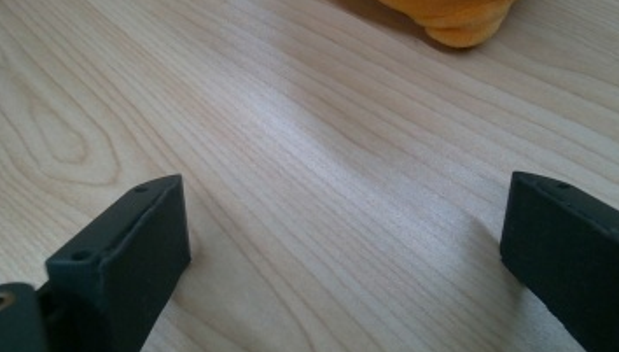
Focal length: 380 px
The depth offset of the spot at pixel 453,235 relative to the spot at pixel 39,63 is -3 centimetres.
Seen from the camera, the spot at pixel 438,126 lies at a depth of 12 centimetres.
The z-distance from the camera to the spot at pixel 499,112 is 12 centimetres.
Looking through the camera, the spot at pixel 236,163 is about 11 centimetres away.
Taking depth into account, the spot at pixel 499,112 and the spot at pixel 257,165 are 8 centimetres apart.
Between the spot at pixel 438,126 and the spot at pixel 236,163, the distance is 6 centimetres.
